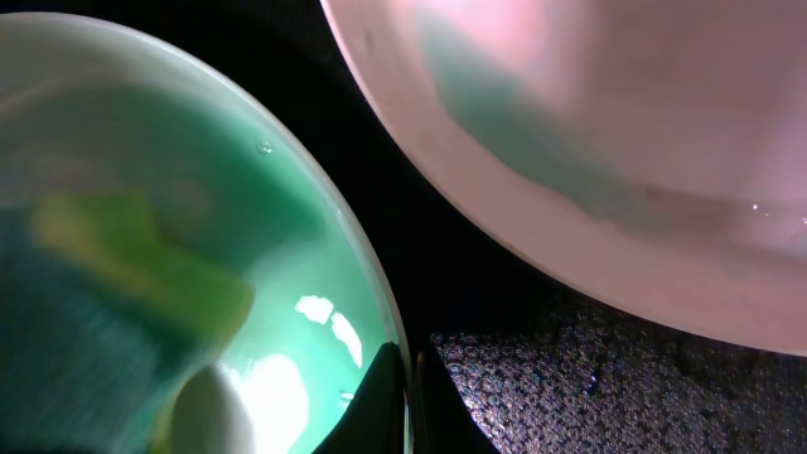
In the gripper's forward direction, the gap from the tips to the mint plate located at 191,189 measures 3.2 cm.
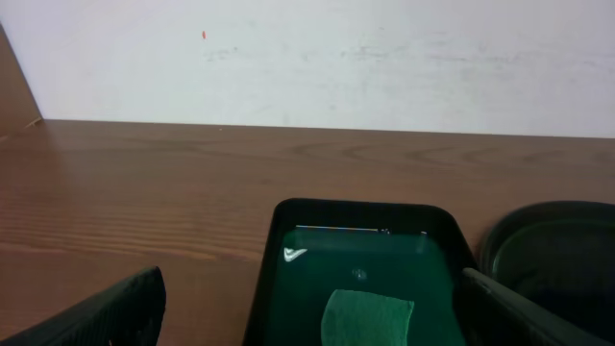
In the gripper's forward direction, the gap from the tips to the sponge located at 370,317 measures 9.2 cm.
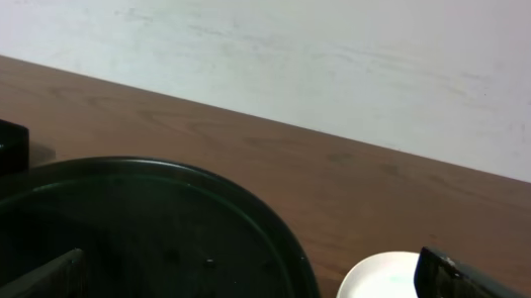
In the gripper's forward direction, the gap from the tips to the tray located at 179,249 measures 18.8 cm.
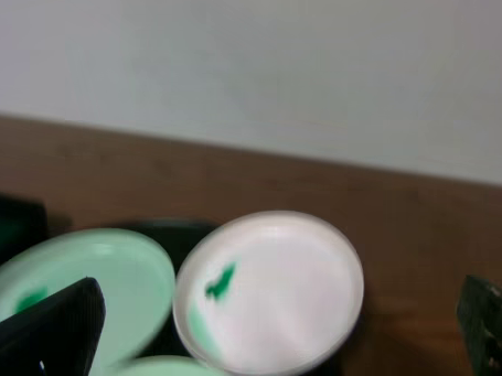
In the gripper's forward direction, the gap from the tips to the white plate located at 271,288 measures 21.6 cm.
